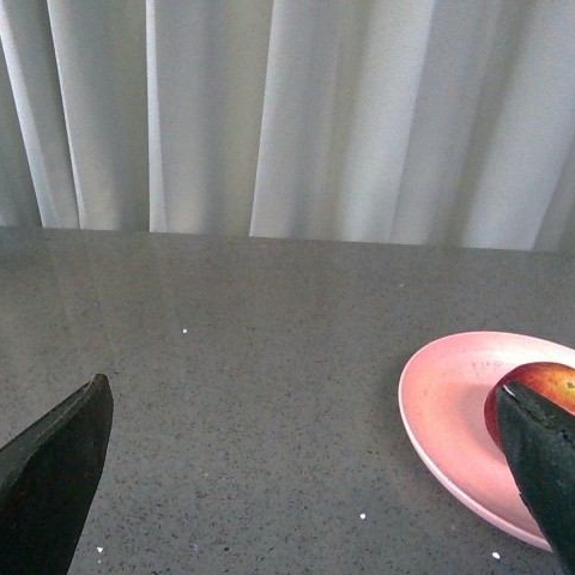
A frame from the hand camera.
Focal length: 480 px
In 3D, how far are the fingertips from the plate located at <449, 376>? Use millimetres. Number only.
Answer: 399
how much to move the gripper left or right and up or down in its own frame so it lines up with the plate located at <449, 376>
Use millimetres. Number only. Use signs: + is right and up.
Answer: (177, -226)
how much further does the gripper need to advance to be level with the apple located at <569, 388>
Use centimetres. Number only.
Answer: 18.4
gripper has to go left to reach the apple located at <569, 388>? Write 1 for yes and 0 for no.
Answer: 0
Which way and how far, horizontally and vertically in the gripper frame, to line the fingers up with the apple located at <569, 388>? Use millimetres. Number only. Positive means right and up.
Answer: (218, -160)
